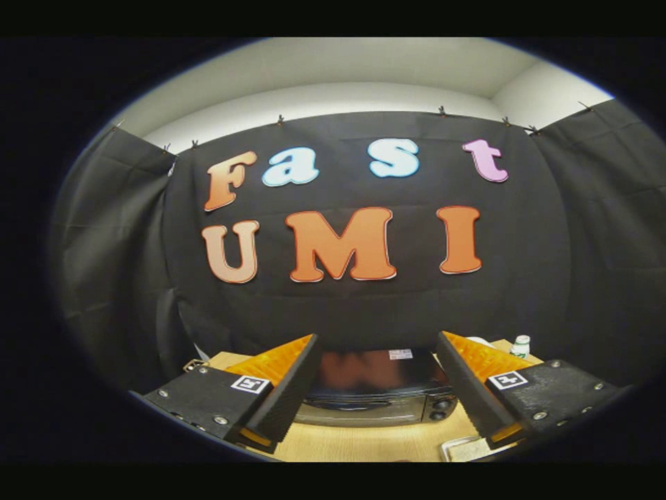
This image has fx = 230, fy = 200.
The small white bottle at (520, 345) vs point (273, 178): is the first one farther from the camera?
nope
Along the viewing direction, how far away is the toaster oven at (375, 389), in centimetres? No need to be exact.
34
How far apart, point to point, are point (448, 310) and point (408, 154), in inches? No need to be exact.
28
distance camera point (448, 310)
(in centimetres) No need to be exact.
72
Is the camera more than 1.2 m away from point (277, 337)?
nope
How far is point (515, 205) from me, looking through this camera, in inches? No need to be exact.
27
